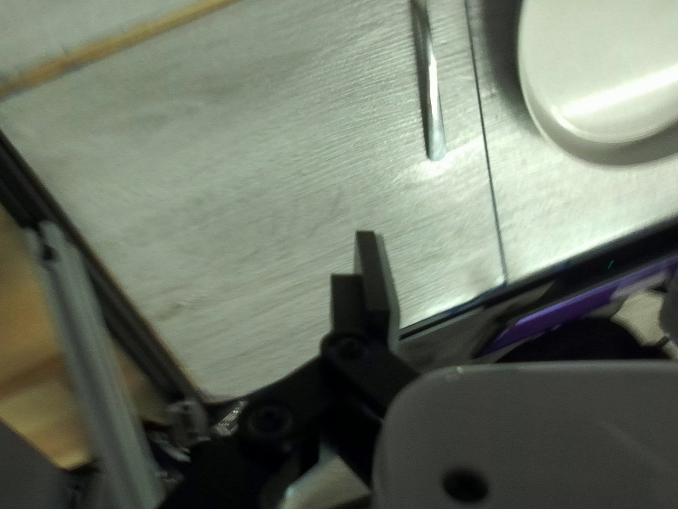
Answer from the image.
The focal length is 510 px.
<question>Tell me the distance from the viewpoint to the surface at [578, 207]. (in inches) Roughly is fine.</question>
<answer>about 17 inches</answer>
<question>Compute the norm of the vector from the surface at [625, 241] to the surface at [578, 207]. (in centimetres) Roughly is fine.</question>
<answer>about 8 centimetres</answer>
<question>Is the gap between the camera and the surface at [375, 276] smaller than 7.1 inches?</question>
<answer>yes</answer>
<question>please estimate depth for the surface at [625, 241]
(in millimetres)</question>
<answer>about 475 millimetres</answer>
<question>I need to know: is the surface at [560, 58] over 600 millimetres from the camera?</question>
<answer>no</answer>
